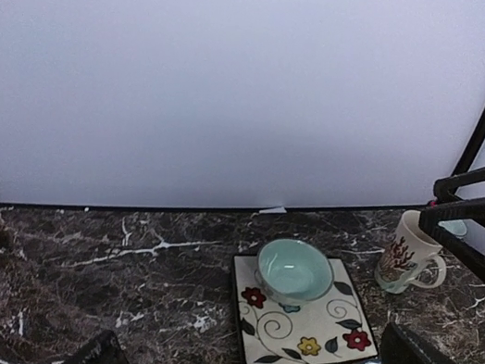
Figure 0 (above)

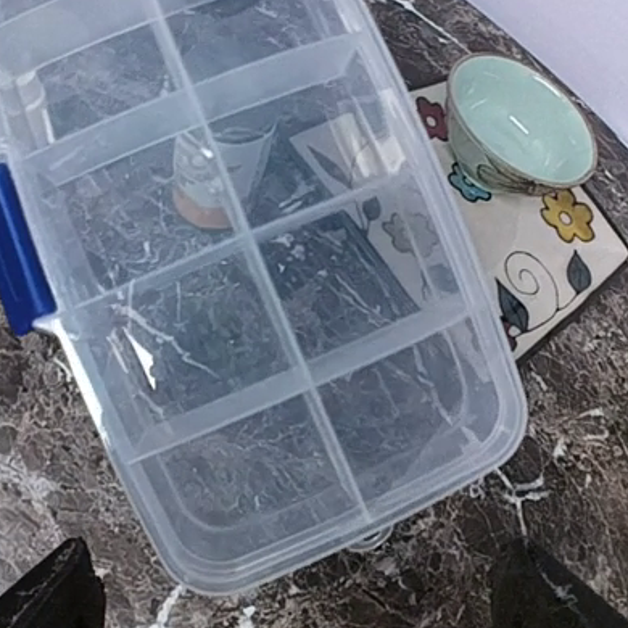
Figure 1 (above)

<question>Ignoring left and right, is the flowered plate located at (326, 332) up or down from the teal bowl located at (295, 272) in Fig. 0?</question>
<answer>Down</answer>
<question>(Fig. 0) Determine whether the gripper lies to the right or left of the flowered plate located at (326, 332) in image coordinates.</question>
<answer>Left</answer>
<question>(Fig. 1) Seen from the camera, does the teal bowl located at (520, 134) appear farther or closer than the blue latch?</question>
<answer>Farther</answer>
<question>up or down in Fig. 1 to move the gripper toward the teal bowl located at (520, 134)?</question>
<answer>Up</answer>
